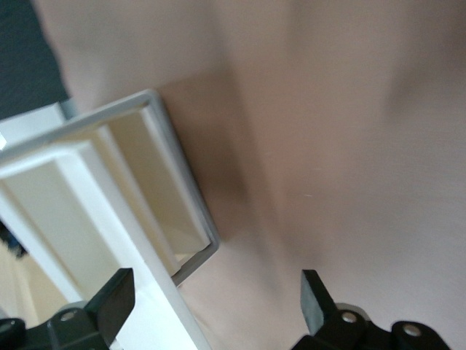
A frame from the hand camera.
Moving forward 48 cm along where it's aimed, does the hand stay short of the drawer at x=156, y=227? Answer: No.
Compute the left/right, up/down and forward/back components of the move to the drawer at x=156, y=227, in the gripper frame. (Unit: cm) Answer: left 10.6, down 3.3, forward 25.2
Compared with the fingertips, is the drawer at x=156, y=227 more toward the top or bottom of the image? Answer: Top.
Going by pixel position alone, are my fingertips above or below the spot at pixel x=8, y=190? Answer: Below.
